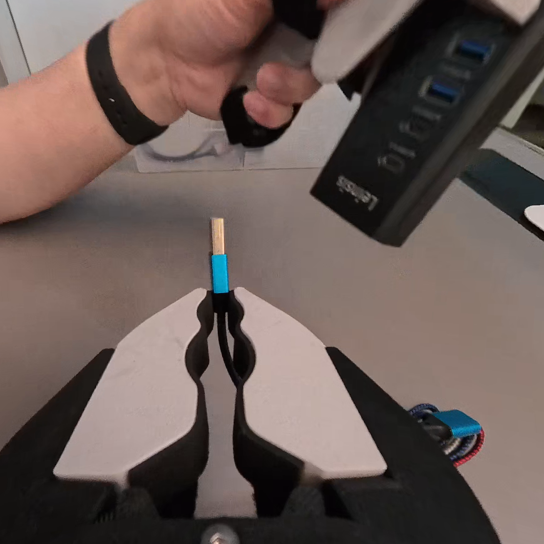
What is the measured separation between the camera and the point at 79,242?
0.30 metres

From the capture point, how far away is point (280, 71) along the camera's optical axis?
190mm

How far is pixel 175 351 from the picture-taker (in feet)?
0.29

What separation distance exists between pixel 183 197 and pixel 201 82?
18.7cm

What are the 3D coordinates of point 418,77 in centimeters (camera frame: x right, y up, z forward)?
(5.4, 7.3, 14.9)

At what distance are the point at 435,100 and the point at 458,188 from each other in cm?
37.5

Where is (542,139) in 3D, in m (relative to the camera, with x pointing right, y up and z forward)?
(2.083, 1.000, 3.124)

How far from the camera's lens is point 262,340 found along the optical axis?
9.8cm

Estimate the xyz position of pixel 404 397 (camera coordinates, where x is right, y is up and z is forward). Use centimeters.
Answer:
(8.6, -8.5, 22.8)

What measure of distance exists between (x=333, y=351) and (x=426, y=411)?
156mm

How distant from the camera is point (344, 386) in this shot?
0.273 feet

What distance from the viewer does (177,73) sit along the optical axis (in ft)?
0.68

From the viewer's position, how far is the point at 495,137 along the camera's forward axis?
638 mm

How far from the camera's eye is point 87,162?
0.26 meters

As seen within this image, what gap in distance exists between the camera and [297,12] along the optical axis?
0.513ft

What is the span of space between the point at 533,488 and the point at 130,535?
239 mm
